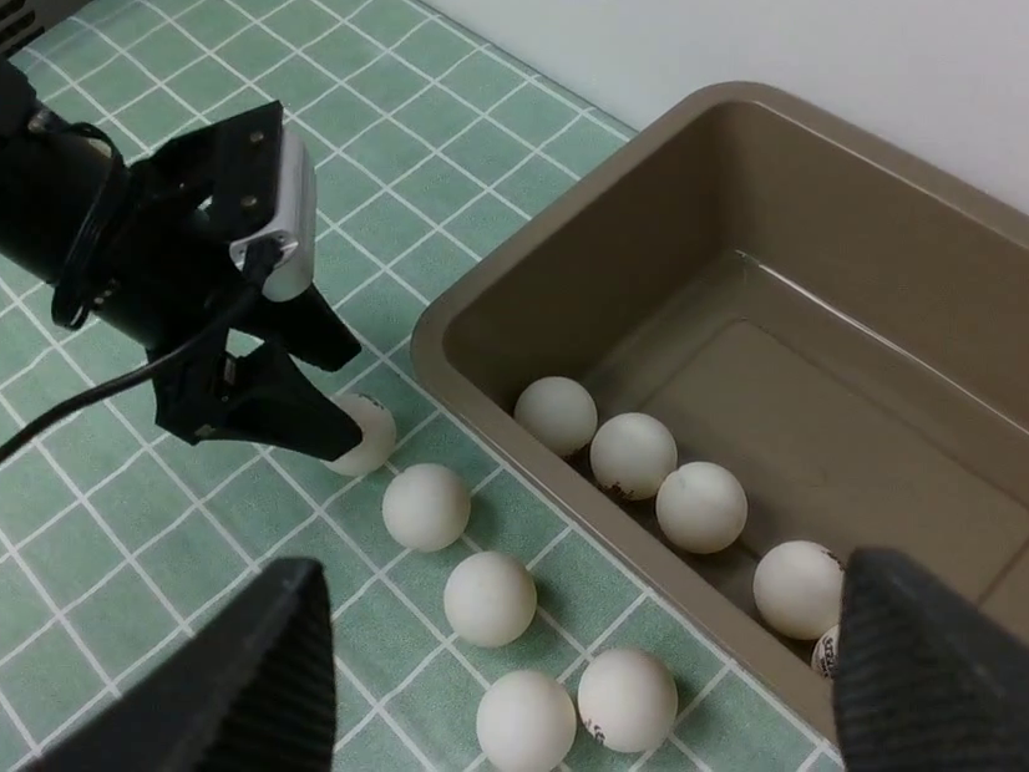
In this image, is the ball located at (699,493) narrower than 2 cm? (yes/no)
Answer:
No
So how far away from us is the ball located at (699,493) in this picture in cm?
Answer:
50.4 cm
